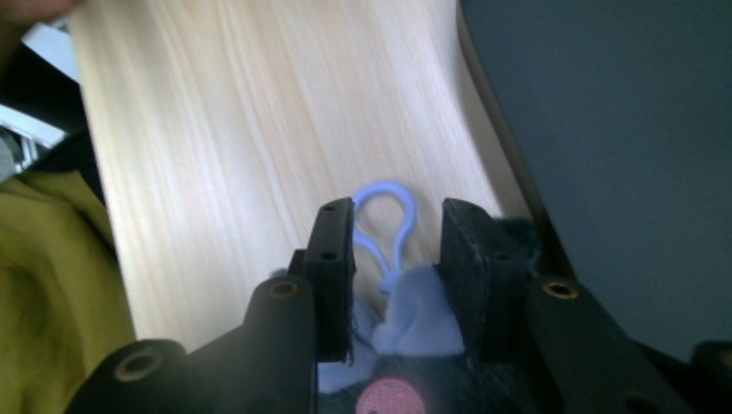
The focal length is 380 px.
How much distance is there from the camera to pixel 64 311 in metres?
0.236

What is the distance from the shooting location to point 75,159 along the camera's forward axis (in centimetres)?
36.2

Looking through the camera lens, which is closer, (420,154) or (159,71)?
(420,154)

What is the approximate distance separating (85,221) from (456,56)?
0.269 meters

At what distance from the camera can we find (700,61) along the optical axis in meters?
0.123

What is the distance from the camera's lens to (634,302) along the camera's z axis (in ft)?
0.394

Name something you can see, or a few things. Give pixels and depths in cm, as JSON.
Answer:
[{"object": "blue fabric charm", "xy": [418, 325], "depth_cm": 10.5}, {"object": "yellow sleeve", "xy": [52, 285], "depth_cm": 24.6}]

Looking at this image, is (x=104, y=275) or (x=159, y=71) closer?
(x=159, y=71)

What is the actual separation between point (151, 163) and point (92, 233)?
12.8cm

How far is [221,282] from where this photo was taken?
0.158m

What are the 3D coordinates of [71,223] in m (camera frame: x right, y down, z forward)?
(-0.196, 0.011, 0.249)

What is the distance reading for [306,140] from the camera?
0.155 meters

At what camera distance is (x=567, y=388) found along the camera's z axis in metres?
0.048

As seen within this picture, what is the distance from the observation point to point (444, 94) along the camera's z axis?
0.144 metres

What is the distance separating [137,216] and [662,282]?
207 millimetres

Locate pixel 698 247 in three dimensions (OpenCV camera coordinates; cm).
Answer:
(10.5, 1.3, 11.8)

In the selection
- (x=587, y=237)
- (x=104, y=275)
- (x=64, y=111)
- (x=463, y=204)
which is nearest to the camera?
(x=463, y=204)

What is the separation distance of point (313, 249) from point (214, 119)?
115 mm
